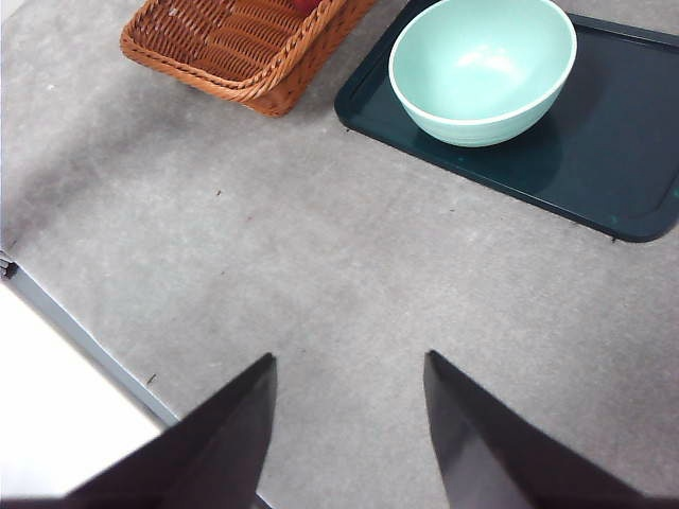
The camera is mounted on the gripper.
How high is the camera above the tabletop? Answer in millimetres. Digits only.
303
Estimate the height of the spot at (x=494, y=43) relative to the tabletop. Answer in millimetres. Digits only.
24
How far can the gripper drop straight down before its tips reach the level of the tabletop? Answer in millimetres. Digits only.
183
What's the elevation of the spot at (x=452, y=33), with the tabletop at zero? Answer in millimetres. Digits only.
38
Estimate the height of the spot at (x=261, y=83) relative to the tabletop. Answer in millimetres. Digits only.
61
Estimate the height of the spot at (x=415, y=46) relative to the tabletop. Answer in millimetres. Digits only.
48
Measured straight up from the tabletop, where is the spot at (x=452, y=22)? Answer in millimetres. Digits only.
44
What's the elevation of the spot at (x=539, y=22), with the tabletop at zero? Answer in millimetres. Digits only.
47
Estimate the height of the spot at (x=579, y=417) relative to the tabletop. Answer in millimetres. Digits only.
0
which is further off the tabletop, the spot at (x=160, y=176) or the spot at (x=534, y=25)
spot at (x=534, y=25)
